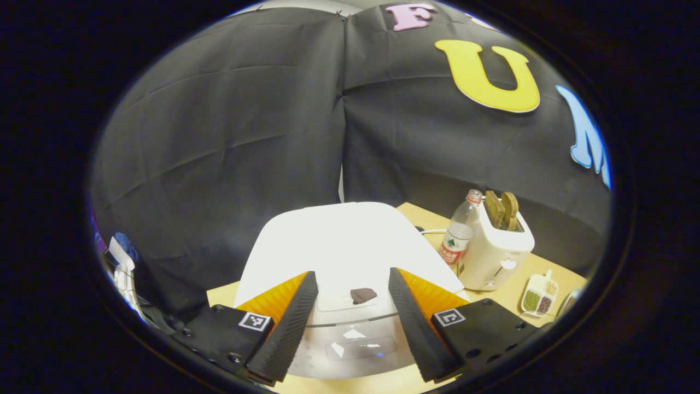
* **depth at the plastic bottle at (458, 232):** 30.3 centimetres
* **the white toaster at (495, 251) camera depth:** 22.3 centimetres
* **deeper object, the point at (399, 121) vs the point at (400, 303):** the point at (399, 121)
